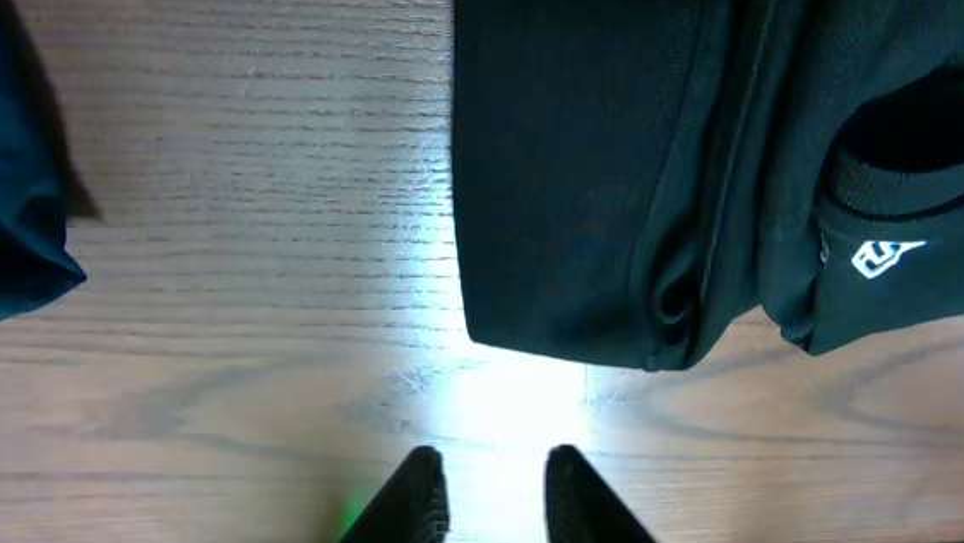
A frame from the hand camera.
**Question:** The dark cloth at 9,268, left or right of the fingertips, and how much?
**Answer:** Left 4.8 inches.

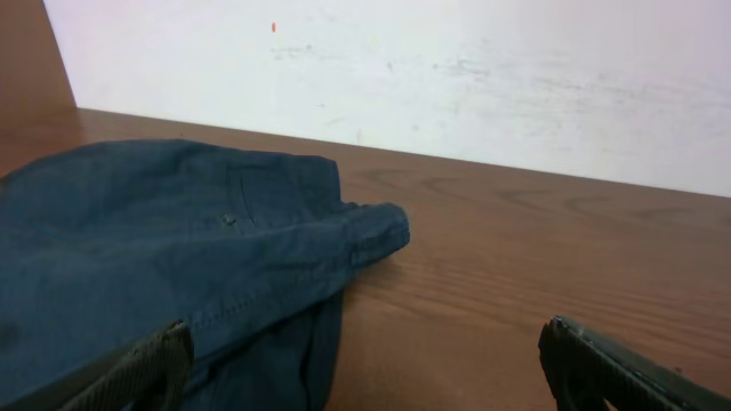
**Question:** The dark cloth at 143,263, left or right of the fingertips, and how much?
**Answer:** Left 4.8 inches.

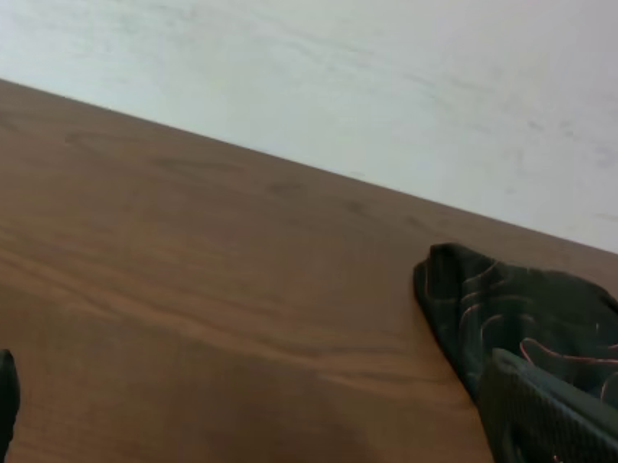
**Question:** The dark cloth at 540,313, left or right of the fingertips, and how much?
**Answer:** Right 9.0 inches.

